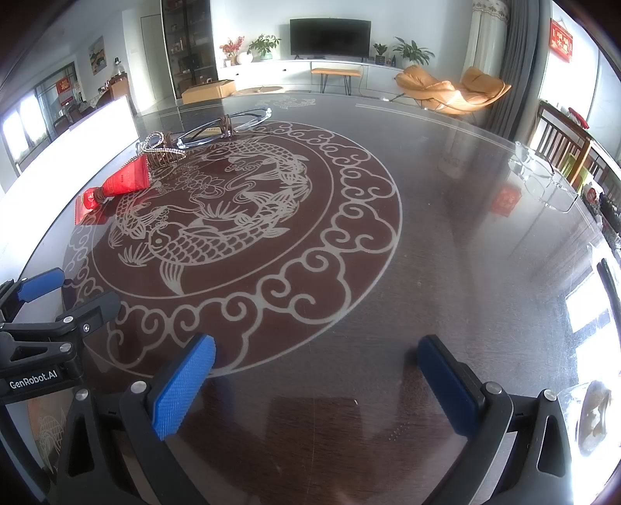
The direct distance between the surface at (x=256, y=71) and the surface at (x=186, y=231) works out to 289.0 cm.
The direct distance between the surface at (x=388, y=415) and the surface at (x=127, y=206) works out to 29.1 cm.
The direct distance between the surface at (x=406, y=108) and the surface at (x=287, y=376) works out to 48.9 cm.
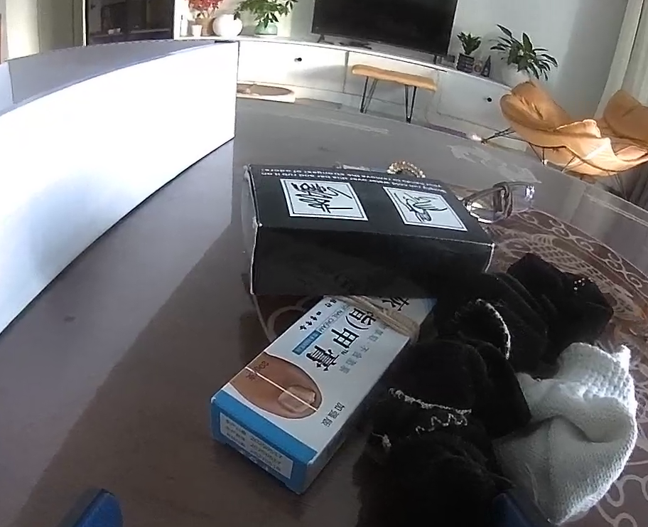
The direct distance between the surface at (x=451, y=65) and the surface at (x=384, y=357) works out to 282.5 cm.
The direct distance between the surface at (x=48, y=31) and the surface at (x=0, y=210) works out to 431.6 cm.
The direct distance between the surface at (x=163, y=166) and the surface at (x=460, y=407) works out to 24.8 cm.
